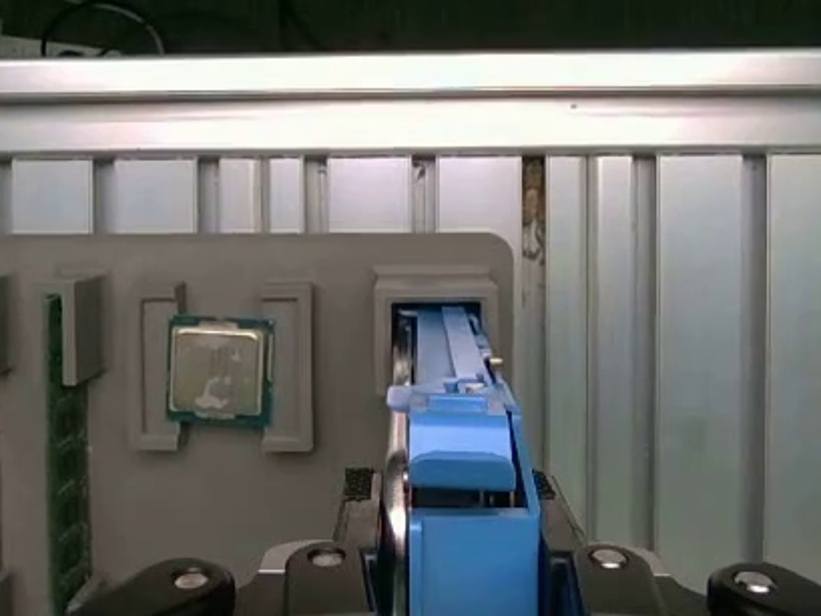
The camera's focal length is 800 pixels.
A lid slides in horizontally and hides the disk only after hiding the processor chip at (219,372). From which side of the image does it enter: left or right? left
If the camera image is displayed rotated a half-turn, which side, left or right, would the disk be on relative to the processor chip at (219,372)? left
